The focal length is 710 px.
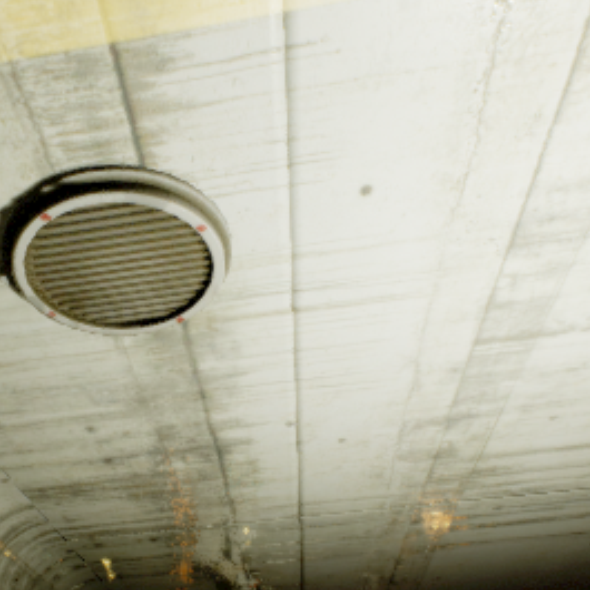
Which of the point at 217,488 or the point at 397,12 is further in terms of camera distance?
the point at 217,488

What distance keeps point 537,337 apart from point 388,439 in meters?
1.07

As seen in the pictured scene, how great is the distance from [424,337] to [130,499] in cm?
225

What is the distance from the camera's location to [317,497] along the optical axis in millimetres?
4747

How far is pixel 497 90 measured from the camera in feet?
7.84

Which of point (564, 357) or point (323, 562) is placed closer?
point (564, 357)

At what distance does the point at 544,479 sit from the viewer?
4.92 metres

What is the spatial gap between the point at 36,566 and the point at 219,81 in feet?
13.7

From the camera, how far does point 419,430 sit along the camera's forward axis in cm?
413

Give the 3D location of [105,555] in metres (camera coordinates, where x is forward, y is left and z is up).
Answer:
(5.22, 1.49, -2.06)

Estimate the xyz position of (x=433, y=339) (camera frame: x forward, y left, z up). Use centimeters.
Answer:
(341, -61, -23)

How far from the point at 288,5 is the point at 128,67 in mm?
463

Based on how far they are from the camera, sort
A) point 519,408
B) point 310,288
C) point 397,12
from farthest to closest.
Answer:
point 519,408, point 310,288, point 397,12

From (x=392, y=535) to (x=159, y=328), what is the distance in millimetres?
3420

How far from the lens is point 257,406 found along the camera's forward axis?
3.68 metres

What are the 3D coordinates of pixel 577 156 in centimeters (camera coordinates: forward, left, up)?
(266, -91, 42)

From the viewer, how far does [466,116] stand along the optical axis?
2.45 meters

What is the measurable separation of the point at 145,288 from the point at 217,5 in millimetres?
1082

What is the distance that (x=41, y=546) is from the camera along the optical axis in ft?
15.7

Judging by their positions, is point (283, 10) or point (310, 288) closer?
point (283, 10)

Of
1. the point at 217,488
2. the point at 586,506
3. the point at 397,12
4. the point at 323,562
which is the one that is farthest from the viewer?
the point at 323,562

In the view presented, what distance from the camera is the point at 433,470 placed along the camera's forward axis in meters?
4.60

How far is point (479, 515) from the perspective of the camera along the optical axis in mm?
5353
